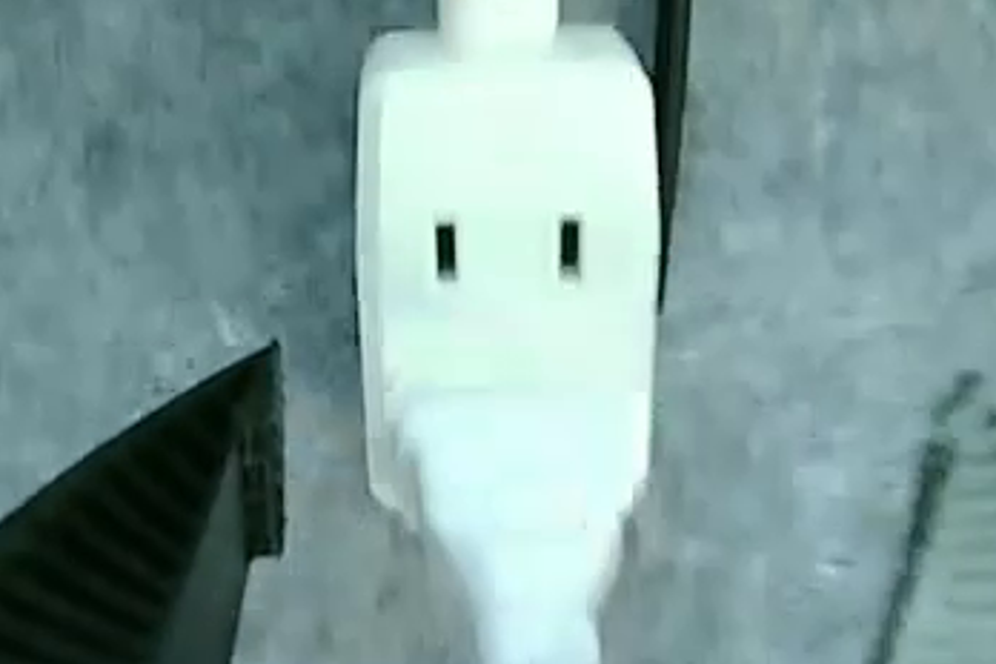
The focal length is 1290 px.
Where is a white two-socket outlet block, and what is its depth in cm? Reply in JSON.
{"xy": [508, 135], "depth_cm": 11.8}
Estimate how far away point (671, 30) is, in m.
0.14
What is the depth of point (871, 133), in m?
0.15
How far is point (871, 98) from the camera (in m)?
0.15
